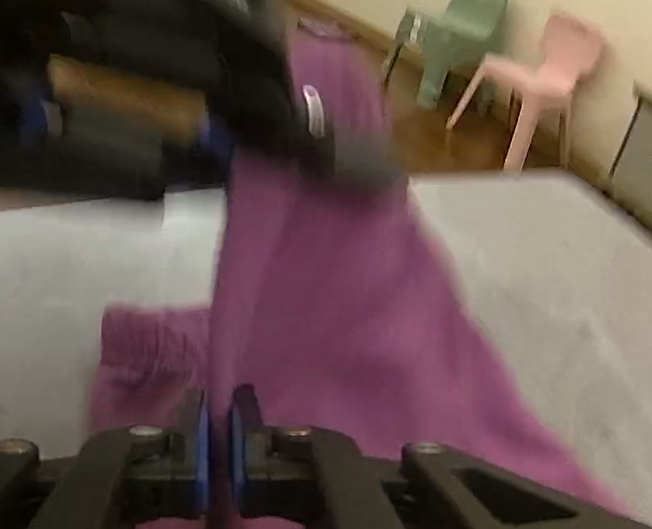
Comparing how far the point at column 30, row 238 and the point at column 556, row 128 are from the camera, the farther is the point at column 556, row 128.
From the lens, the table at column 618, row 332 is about 359 mm away.
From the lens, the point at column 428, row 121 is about 2051 mm away.
